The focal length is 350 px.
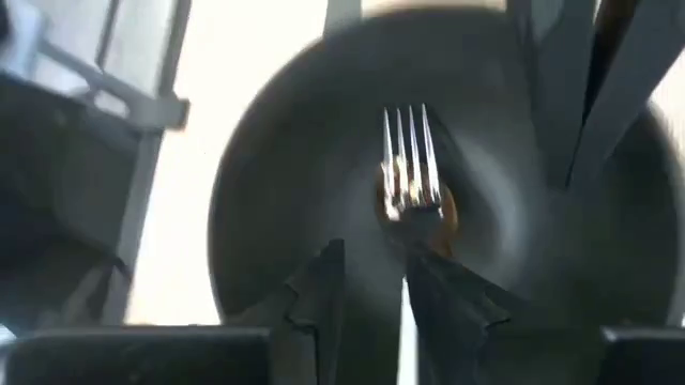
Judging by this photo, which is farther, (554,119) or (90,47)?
(90,47)

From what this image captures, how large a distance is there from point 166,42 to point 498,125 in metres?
0.272

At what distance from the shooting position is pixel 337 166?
0.567ft

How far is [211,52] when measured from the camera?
26.6 cm

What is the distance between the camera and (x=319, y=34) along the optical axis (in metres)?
0.231

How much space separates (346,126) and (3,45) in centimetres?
46.2

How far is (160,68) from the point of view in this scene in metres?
0.280

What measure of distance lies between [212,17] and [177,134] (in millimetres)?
98

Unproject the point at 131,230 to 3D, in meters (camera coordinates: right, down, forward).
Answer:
(-0.160, 0.027, 0.258)

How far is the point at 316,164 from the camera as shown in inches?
6.64

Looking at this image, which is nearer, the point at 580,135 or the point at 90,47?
the point at 580,135

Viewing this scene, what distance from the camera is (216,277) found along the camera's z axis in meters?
0.129

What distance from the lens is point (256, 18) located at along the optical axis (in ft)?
0.837

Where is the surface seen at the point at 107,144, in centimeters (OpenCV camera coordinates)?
(-19.8, -4.1, 28.7)

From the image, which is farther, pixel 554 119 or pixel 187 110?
pixel 187 110

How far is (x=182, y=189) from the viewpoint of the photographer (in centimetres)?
24.9

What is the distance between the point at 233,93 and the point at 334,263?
0.660 ft

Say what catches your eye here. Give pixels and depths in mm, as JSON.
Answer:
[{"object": "dark bowl", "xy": [268, 193], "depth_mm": 155}, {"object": "fork", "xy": [412, 175], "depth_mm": 160}]
